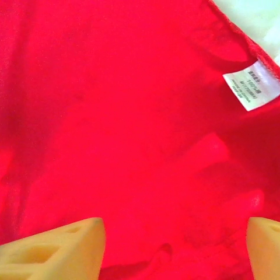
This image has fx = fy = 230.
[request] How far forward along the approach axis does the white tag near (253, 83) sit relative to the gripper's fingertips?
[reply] 3.7 inches
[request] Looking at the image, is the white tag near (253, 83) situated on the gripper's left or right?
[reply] right
